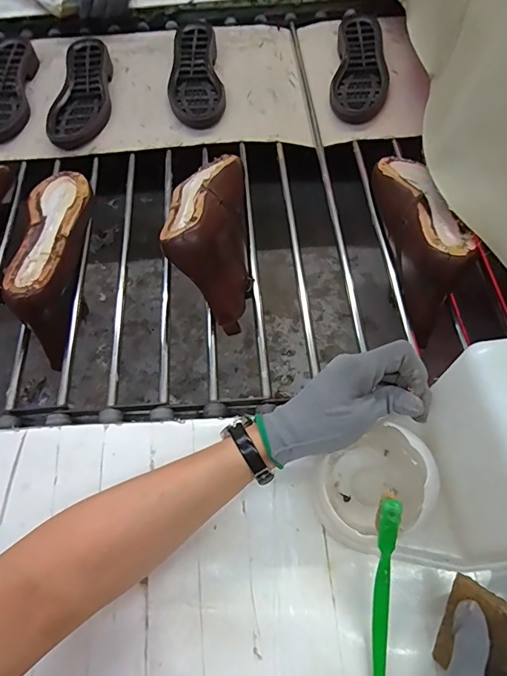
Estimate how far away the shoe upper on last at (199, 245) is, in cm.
53.0
